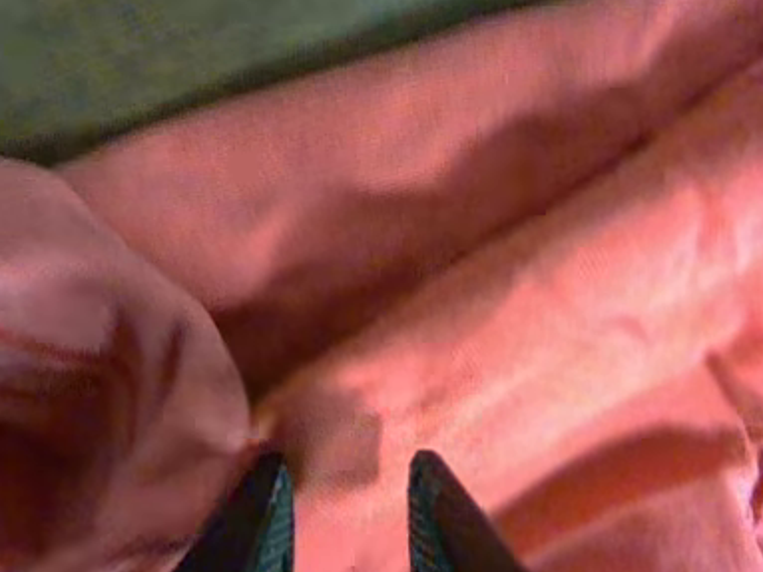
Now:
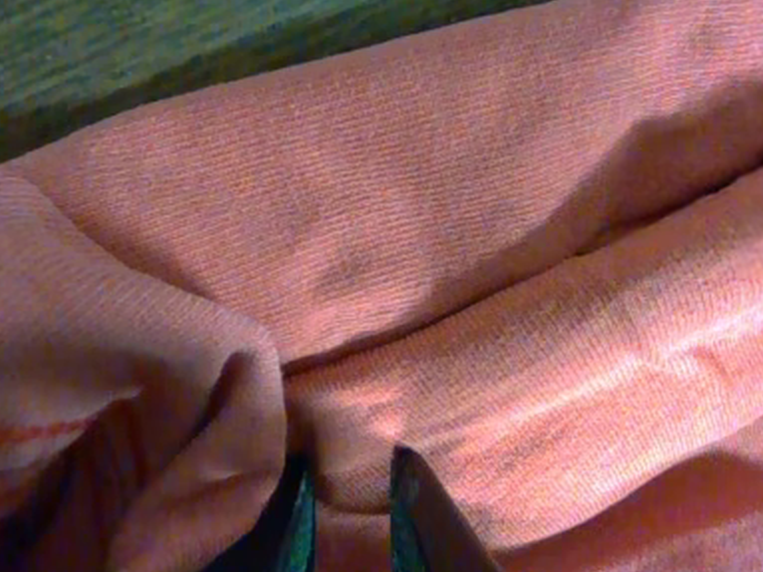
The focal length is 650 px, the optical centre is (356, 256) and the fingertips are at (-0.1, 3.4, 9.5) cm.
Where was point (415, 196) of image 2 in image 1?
[347, 183]
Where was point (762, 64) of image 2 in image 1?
[614, 72]
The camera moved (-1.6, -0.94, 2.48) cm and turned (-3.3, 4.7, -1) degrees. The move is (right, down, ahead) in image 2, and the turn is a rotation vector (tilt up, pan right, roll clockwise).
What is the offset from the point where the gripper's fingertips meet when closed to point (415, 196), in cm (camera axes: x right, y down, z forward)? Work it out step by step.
In image 1: (347, 183)
Lens distortion: small
Corrected for the turn = (347, 183) rotated by (3.3, -4.7, 1) degrees = (295, 144)
Parallax in x = 295 − 415 = -120 px
Pixels from centre = 295 − 356 = -61 px
Depth = (focal length × move right − pixels from centre × move ahead) / parallax = (650 × (-1.6) − (-61) × 2.48) / (-120) = (-1040 − (-151.28)) / (-120) = -888.72 / (-120) = 7.4 cm
Right of the camera = (x − centre x) × depth / focal length = (415 − 356) × 7.4 / 650 = 0.7 cm
Down from the camera = (y − centre y) × depth / focal length = (196 − 256) × 7.4 / 650 = -0.7 cm
Offset = (right, down, depth) − fingertips = (0.7, -0.7, 7.4) − (-0.1, 3.4, 9.5) = (0.8, -4.1, -2.1) cm
If I closed now, would that point be between the fingertips? no
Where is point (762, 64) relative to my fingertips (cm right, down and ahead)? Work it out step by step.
In image 1: (614, 72)
Lens distortion: small
Corrected for the turn = (614, 72) rotated by (3.3, -4.7, 1) degrees = (561, 41)
Parallax in x = 561 − 762 = -201 px
Pixels from centre = 561 − 356 = 205 px
Depth = (focal length × move right − pixels from centre × move ahead) / parallax = (650 × (-1.6) − 205 × 2.48) / (-201) = (-1040 − 508.4) / (-201) = -1548.4 / (-201) = 7.7 cm
Right of the camera = (x − centre x) × depth / focal length = (762 − 356) × 7.7 / 650 = 4.8 cm
Down from the camera = (y − centre y) × depth / focal length = (64 − 256) × 7.7 / 650 = -2.3 cm
Offset = (right, down, depth) − fingertips = (4.8, -2.3, 7.7) − (-0.1, 3.4, 9.5) = (4.9, -5.7, -1.8) cm
If I closed now, would that point be between the fingertips? no
